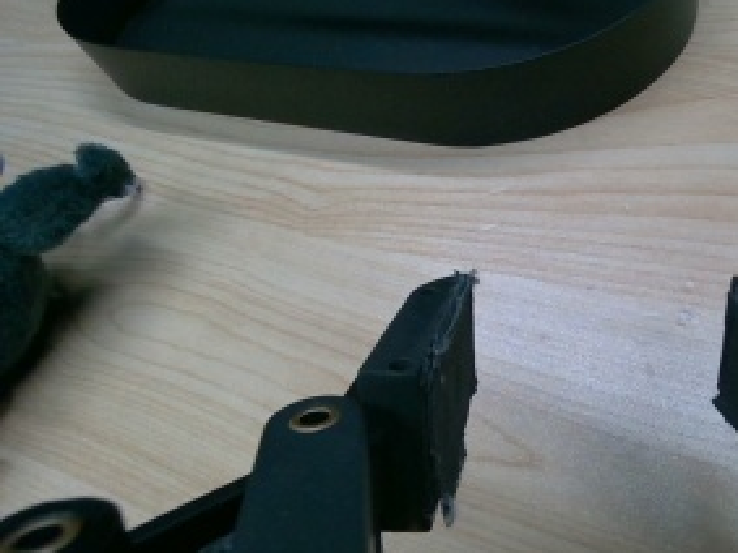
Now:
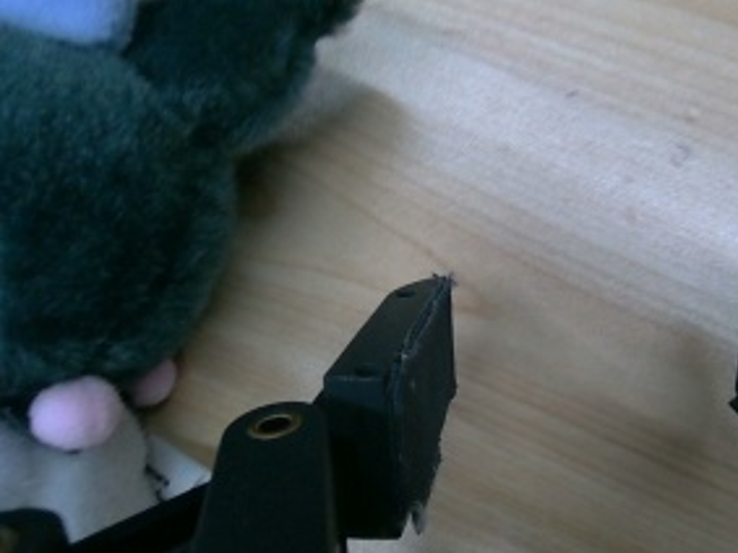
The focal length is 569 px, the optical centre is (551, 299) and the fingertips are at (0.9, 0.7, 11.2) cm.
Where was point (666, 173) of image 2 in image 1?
[674, 333]
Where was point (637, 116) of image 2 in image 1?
[645, 294]
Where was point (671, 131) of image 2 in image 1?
[674, 301]
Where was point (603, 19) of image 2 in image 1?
[608, 233]
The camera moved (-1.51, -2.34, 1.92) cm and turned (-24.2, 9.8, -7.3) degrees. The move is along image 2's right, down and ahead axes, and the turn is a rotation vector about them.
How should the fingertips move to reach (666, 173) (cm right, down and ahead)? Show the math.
In image 1: (674, 333)
Lens distortion: small
Corrected for the turn = (674, 333) rotated by (24.2, -9.8, 7.3) degrees = (589, 95)
Disparity in y = 95 - 173 = -78 px
Pixels from centre = 95 - 299 = -204 px
Depth = (focal length · move down - pixels from centre · move ahead) / disparity = (569 · (-2.34) - (-204) · 1.92) / (-78) = (-1331.46 - (-391.68)) / (-78) = -939.78 / (-78) = 12.0 cm
Right of the camera = (x - centre x) · depth / focal length = (666 - 551) · 12.0 / 569 = 2.4 cm
Down from the camera = (y - centre y) · depth / focal length = (173 - 299) · 12.0 / 569 = -2.7 cm
From the fingertips = (right, down, depth) - fingertips = (2.4, -2.7, 12.0) - (0.9, 0.7, 11.2) = (1.5, -3.4, 0.8) cm
Between the fingers? no
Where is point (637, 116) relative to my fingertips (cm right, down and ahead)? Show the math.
In image 1: (645, 294)
Lens distortion: small
Corrected for the turn = (645, 294) rotated by (24.2, -9.8, 7.3) degrees = (566, 46)
Disparity in x = 566 - 637 = -71 px
Pixels from centre = 566 - 551 = 15 px
Depth = (focal length · move right - pixels from centre · move ahead) / disparity = (569 · (-1.51) - 15 · 1.92) / (-71) = (-859.19 - 28.8) / (-71) = -887.99 / (-71) = 12.5 cm
Right of the camera = (x - centre x) · depth / focal length = (637 - 551) · 12.5 / 569 = 1.9 cm
Down from the camera = (y - centre y) · depth / focal length = (116 - 299) · 12.5 / 569 = -4.0 cm
From the fingertips = (right, down, depth) - fingertips = (1.9, -4.0, 12.5) - (0.9, 0.7, 11.2) = (1.0, -4.7, 1.3) cm
Between the fingers? no
